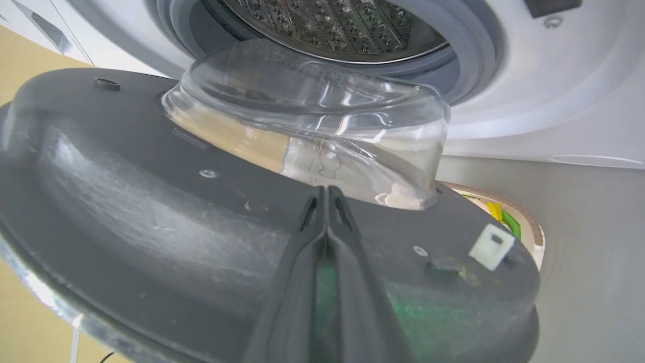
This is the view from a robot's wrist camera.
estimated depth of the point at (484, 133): 0.33 m
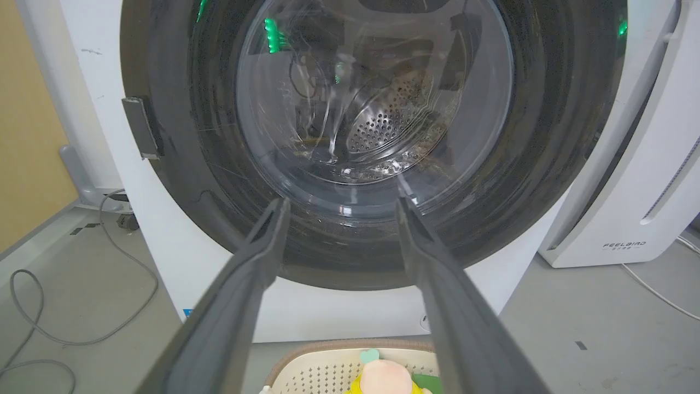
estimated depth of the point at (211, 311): 0.06 m
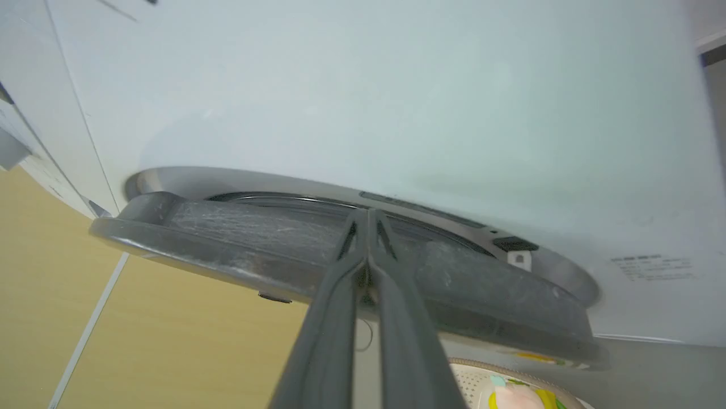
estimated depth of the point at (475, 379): 0.51 m
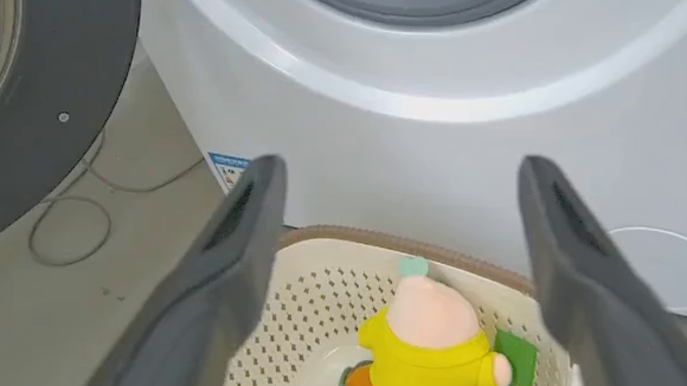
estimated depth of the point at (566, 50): 0.40 m
